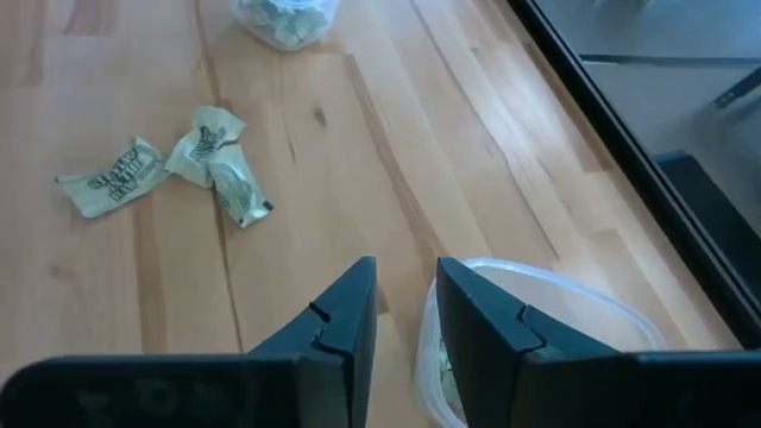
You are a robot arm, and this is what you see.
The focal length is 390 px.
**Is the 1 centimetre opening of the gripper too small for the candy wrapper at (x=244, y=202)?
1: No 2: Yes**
2: Yes

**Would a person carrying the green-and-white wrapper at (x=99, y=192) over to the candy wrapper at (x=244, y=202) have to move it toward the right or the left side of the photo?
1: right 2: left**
1: right

